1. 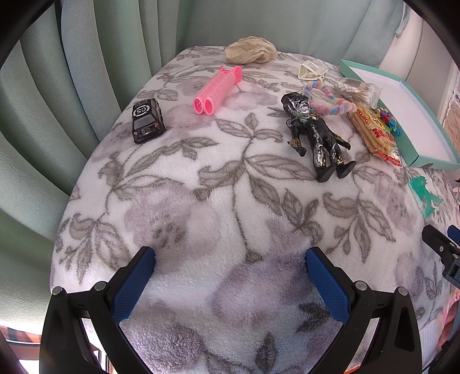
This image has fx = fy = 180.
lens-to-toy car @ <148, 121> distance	139 millimetres
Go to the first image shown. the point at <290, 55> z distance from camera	300 millimetres
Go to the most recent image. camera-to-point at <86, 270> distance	92 millimetres
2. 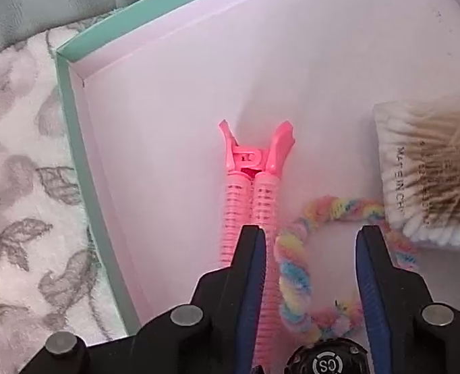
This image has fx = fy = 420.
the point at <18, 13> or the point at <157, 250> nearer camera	the point at <157, 250>
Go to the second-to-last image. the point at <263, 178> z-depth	132 millimetres
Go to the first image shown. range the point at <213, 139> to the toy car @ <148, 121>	64 millimetres
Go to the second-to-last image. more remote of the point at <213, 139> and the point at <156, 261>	the point at <213, 139>
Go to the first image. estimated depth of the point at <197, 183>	129 millimetres
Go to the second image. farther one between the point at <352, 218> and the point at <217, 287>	the point at <352, 218>
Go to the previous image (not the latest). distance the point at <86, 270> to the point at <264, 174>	158 millimetres
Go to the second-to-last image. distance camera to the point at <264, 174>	134 millimetres
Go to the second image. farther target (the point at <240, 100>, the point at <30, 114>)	the point at <30, 114>
